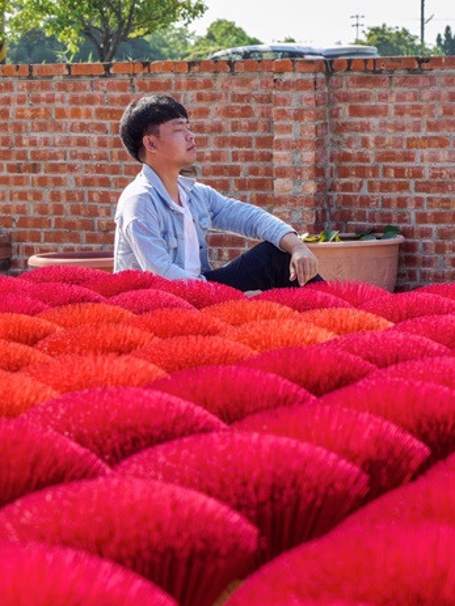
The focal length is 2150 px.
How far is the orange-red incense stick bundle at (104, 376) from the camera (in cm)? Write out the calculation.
Edge pixels: (30, 376), (157, 366)
True size ≈ 28.6 cm
Apparent size = √((157 − 30)² + (376 − 366)²) = 127 px
Depth = focal length × true size / apparent size = 2150 × 28.6 / 127 = 484.2 cm
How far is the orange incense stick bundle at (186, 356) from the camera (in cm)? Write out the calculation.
Edge pixels: (141, 358), (246, 346)
True size ≈ 26.3 cm
Apparent size = √((246 − 141)² + (358 − 346)²) = 106 px
Depth = focal length × true size / apparent size = 2150 × 26.3 / 106 = 533.4 cm
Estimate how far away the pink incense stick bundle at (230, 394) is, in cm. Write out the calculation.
Edge pixels: (151, 388), (293, 383)
True size ≈ 29.5 cm
Apparent size = √((293 − 151)² + (388 − 383)²) = 142 px
Depth = focal length × true size / apparent size = 2150 × 29.5 / 142 = 446.7 cm
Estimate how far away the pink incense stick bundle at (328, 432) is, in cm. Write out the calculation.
Edge pixels: (234, 425), (429, 455)
True size ≈ 34.7 cm
Apparent size = √((429 − 234)² + (455 − 425)²) = 197 px
Depth = focal length × true size / apparent size = 2150 × 34.7 / 197 = 378.7 cm
